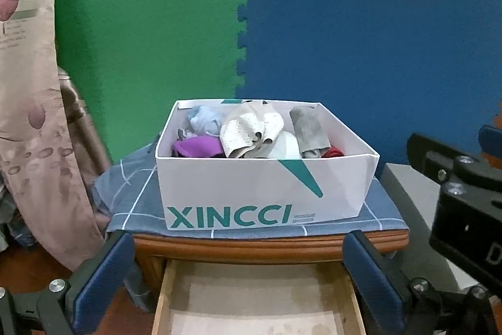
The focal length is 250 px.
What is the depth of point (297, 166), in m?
0.281
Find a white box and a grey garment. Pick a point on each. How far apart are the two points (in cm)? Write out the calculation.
White box: pixel (216, 192), depth ≈ 29.2 cm
Grey garment: pixel (312, 138), depth ≈ 37.8 cm
Offset across the image ≈ 16.0 cm
Depth offset = 37.8 - 29.2 = 8.6 cm
Total distance = sqrt(offset across the image^2 + depth offset^2) = sqrt(16.0^2 + 8.6^2) = 18.2 cm
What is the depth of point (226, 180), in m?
0.284
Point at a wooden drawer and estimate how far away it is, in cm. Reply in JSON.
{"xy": [230, 319], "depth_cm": 40.6}
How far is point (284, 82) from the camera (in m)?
0.623
